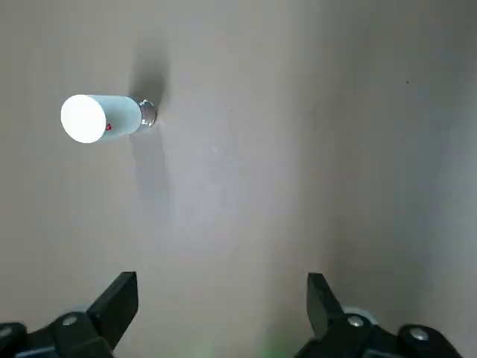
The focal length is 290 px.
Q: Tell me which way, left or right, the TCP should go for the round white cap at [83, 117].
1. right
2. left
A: 2.
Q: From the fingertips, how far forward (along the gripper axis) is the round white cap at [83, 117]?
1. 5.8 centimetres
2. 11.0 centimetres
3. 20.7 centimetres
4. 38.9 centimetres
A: 3.
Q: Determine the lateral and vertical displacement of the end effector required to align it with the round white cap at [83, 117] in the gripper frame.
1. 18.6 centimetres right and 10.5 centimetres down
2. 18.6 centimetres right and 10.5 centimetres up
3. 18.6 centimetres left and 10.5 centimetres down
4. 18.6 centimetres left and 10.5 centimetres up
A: 4.
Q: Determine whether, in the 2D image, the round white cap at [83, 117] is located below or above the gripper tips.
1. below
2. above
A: 2.
